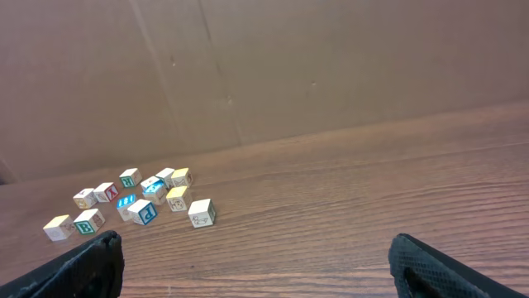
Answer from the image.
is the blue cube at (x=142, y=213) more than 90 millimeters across Nope.
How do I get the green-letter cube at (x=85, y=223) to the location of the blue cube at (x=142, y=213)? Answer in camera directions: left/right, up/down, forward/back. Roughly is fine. Right by 105 millimeters, up by 21 millimeters, back by 13 millimeters.
